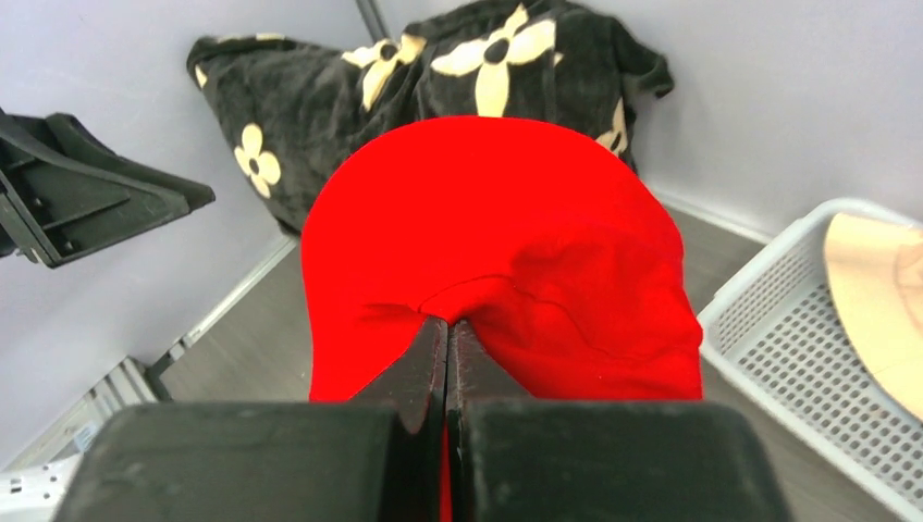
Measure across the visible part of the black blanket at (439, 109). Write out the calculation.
Physical size ≈ 60.3 cm
Edge pixels: (225, 138), (672, 79)
Size in pixels = √((672 − 225)² + (138 − 79)²) = 451 px
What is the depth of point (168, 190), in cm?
30.7
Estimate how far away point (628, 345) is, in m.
0.160
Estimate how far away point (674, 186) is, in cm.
69.7
